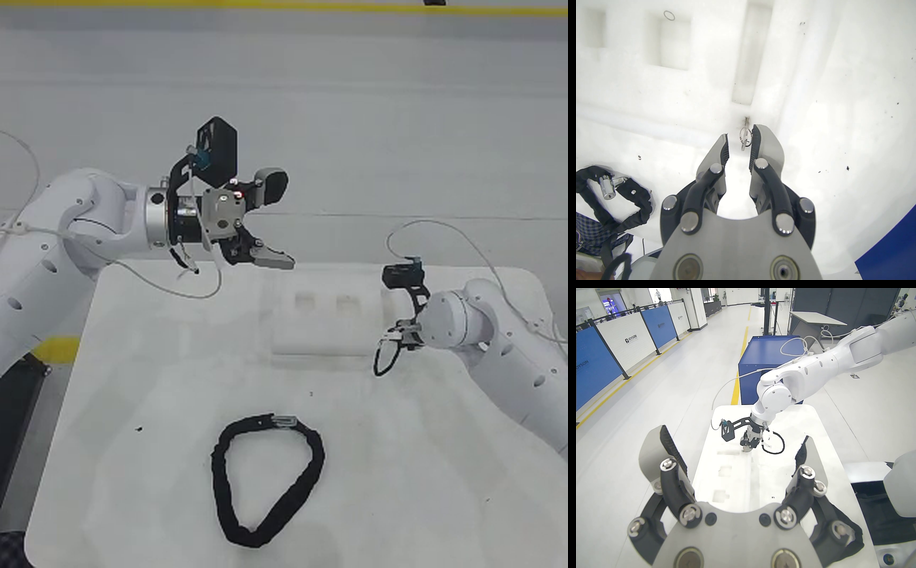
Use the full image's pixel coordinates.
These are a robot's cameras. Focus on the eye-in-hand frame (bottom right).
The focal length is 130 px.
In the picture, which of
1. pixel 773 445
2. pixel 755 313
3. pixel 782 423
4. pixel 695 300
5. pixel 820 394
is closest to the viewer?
pixel 773 445

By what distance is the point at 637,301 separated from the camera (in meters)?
3.530

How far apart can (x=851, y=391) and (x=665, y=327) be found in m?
4.815

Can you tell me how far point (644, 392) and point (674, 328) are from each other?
3109 mm

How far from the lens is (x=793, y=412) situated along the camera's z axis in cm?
71.3

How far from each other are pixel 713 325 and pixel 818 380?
637.1cm

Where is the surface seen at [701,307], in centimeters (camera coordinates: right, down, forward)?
(-139.7, -455.6, 444.5)

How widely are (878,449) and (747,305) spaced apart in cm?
793.8

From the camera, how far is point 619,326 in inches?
88.74

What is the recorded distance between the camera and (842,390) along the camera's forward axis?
6.013 ft

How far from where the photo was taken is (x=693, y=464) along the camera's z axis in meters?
1.212

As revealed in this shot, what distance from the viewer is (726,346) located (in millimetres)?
3264

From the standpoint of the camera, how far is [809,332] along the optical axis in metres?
2.028

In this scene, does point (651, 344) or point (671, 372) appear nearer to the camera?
point (671, 372)

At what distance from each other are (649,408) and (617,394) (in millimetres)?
1044

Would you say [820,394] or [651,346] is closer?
[820,394]

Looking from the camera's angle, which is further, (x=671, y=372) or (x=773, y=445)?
(x=671, y=372)

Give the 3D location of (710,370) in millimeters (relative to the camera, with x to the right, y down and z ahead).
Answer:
(-556, -1146, 2452)

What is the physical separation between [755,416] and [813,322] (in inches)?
89.91

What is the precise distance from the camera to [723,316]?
5748 mm

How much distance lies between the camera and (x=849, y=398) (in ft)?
5.635

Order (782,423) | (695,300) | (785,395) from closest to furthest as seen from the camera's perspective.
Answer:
1. (785,395)
2. (782,423)
3. (695,300)

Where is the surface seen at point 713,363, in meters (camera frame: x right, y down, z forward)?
(-0.527, -1.381, 2.640)
